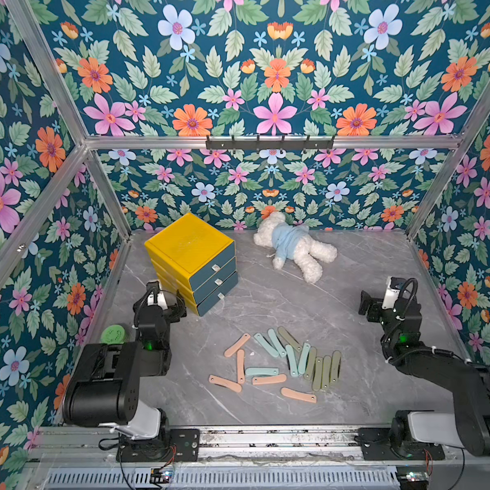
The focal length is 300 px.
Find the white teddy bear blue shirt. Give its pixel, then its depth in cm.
(287, 241), 107.3 cm
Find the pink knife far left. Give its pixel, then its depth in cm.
(216, 380), 85.3 cm
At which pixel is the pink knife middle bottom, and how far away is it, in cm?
(256, 380), 84.9 cm
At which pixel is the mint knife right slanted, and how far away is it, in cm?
(305, 354), 89.6 cm
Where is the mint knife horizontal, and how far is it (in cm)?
(250, 372), 86.8 cm
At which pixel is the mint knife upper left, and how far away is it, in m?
(263, 343), 0.922 m
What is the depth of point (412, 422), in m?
0.642
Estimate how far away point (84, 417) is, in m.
0.444
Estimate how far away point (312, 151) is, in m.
0.994
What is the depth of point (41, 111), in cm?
78.5
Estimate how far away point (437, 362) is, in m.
0.568
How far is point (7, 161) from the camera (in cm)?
68.5
